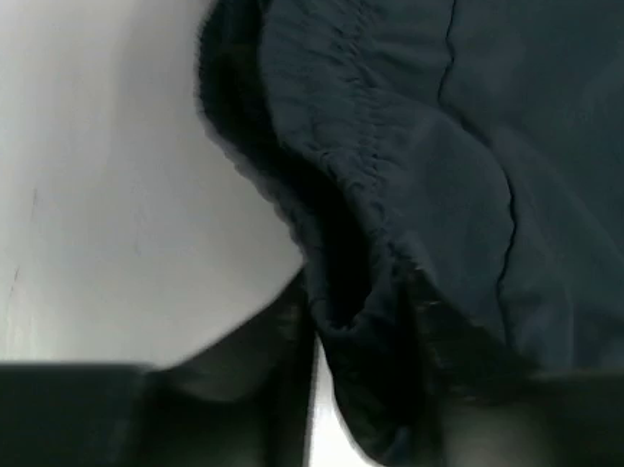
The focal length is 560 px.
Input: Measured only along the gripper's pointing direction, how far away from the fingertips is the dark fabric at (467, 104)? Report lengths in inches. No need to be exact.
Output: About 3 in.
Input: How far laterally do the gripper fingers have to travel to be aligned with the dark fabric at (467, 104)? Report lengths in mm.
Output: Best guess: 45 mm to the right.
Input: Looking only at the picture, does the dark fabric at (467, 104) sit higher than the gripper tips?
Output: Yes.
